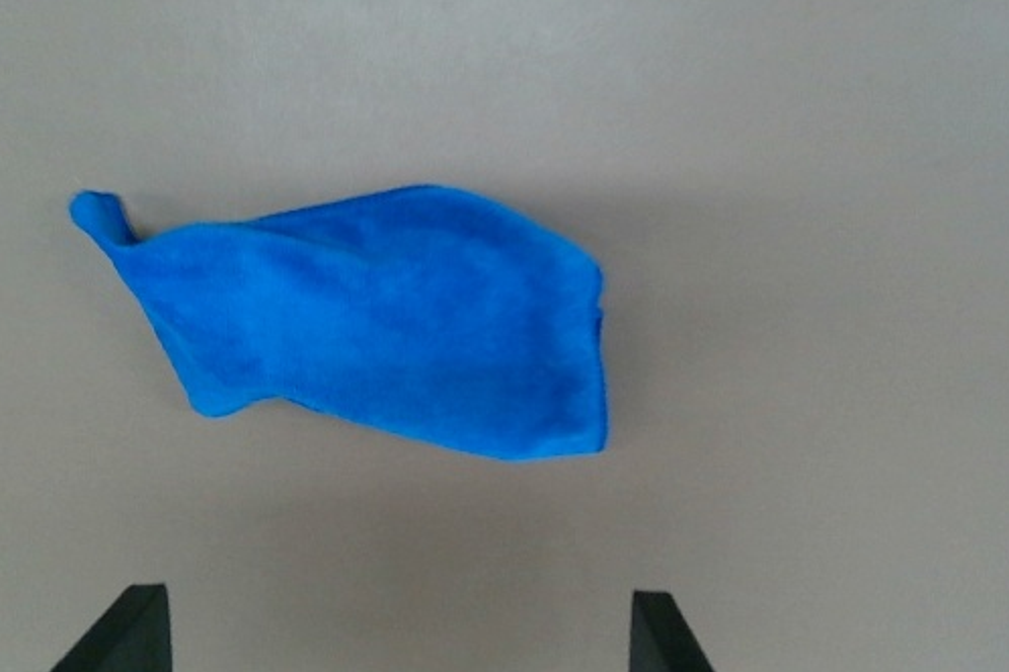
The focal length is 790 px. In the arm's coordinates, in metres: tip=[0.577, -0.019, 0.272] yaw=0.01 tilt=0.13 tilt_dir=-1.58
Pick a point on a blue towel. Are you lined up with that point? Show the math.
Blue towel: pixel (420, 312)
Where the gripper would land: (434, 308)
Error right in the image ≈ -0.008 m
Error up in the image ≈ -0.002 m
Image right, in the arm's axes = (cos(yaw), sin(yaw)) = (cos(0.01), sin(0.01)) = (1.000, 0.010)
Image up, in the arm's axes = (-sin(yaw), cos(yaw)) = (-0.010, 1.000)
Move = error right × image right + error up × image up = -0.008 × (1.000, 0.010) + (-0.002) × (-0.010, 1.000) = (-0.008, -0.002) m
New position = tip + move = (0.577, -0.019) + (-0.008, -0.002) = (0.569, -0.021) m
Length of the move = √((-0.008)² + (-0.002)²) = 0.008 m
Lined up (within 0.02 m)? 0.008 < 0.02, so yes
